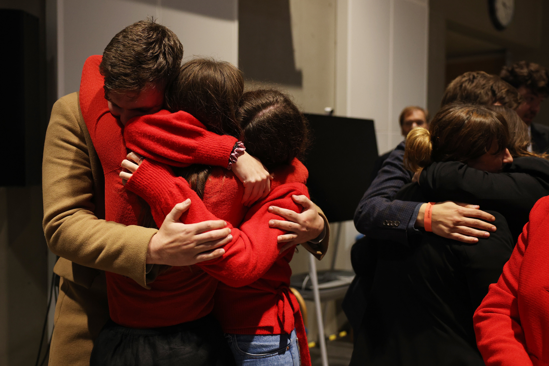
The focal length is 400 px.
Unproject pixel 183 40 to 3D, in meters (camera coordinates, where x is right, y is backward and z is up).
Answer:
(-0.49, -2.15, 0.77)

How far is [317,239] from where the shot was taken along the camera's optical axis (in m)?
1.31

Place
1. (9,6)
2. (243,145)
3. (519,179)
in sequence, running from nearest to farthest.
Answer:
(243,145) → (519,179) → (9,6)

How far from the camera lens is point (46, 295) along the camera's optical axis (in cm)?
198

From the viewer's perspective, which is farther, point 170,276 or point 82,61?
point 82,61

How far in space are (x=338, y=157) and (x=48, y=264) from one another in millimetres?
1774

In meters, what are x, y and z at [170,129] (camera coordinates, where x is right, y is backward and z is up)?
(-0.25, -0.98, 0.13)

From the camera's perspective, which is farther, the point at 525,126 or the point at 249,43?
the point at 249,43

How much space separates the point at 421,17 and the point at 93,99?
374cm

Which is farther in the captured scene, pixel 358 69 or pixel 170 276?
pixel 358 69

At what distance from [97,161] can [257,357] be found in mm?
687

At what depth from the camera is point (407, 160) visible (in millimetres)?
1428

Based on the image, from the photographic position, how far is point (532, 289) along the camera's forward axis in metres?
0.89

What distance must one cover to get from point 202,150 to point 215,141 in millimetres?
42

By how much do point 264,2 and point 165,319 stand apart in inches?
103

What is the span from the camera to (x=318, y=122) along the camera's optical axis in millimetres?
2506

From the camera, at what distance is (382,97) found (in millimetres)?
3631

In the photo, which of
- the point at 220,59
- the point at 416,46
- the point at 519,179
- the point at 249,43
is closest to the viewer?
the point at 519,179

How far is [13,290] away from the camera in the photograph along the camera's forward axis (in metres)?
1.89

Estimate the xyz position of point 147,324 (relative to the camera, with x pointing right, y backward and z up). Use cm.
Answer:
(-32, -100, -36)

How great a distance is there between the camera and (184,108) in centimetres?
103

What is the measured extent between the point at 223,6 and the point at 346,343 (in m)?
2.82

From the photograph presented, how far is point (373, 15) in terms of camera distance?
138 inches
